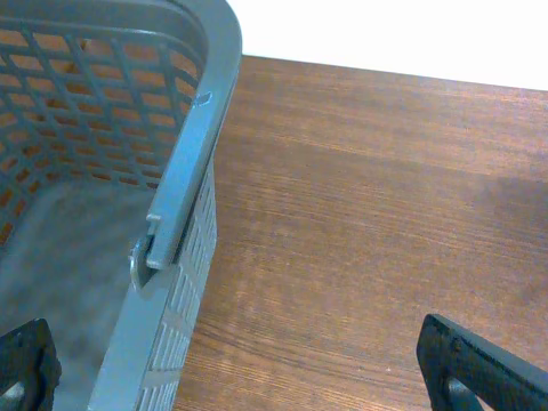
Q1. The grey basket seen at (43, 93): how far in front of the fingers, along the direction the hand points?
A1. 27.6 centimeters

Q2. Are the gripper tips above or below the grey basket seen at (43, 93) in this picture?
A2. Below

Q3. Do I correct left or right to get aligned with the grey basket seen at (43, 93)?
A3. Left

